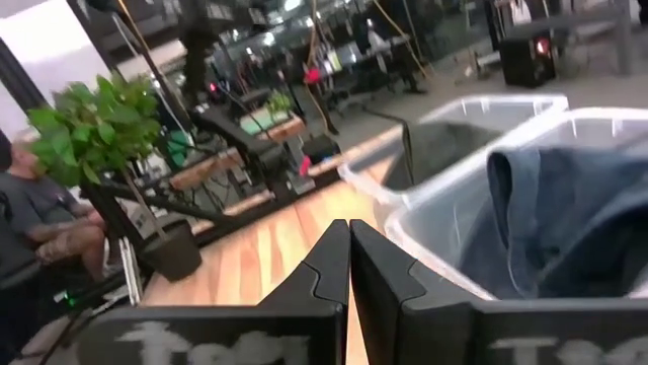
Which is at a greater distance from the camera, the spot at column 427, row 242 or the spot at column 96, row 256?

the spot at column 96, row 256

Compared with the spot at column 37, row 204, is the spot at column 349, row 72 farther from the camera? (Y/N)

Y

Give me the range from the camera to the spot at column 131, row 244. (Unit: millimetres)

approximately 731 mm

Need to know the nearer one: the spot at column 436, row 188 or the spot at column 33, row 106.

the spot at column 436, row 188

